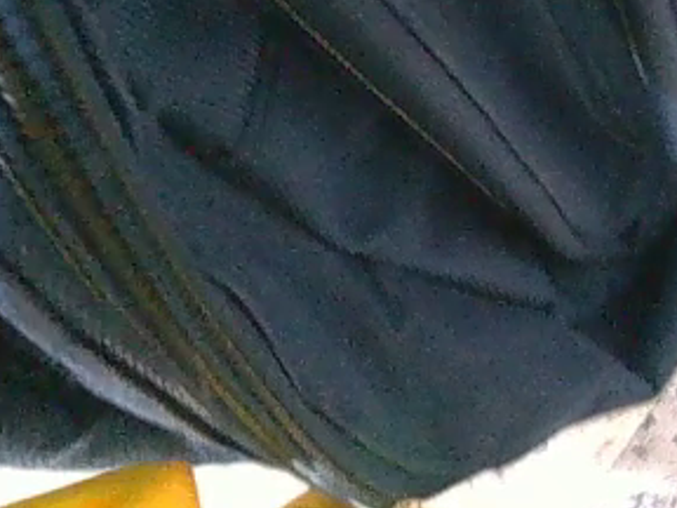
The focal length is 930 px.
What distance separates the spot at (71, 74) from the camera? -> 7.0 centimetres
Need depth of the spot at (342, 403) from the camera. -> 11.4 centimetres
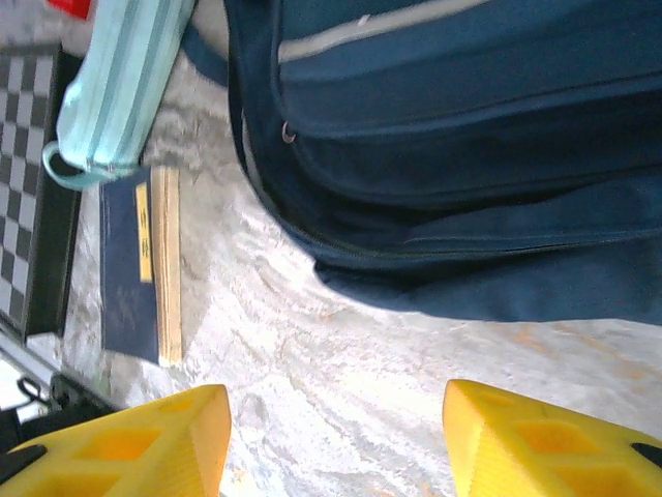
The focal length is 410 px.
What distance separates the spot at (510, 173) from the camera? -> 16.7 centimetres
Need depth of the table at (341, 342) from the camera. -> 28.7 centimetres
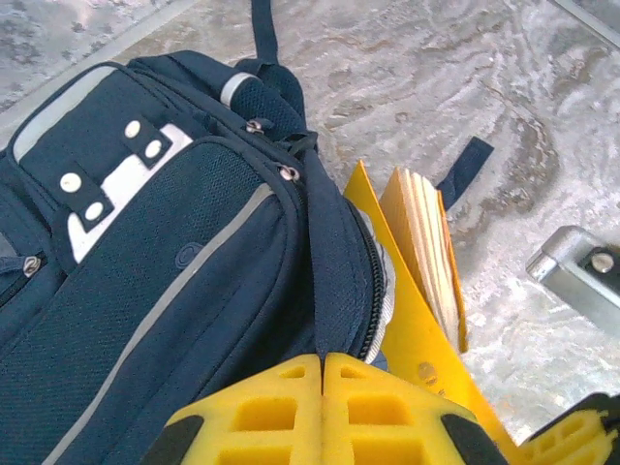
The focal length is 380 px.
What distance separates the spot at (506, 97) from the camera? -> 39.1 centimetres
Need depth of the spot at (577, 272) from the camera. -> 11.8 centimetres
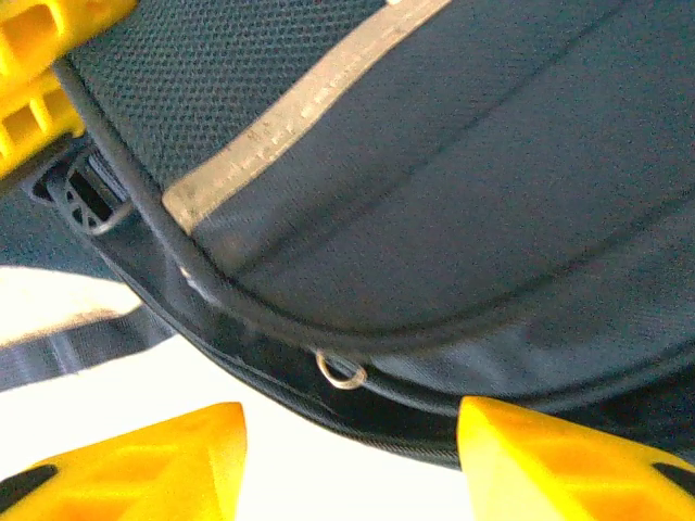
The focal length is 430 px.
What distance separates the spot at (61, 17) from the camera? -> 8.5 centimetres
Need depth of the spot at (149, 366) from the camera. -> 22.1 centimetres
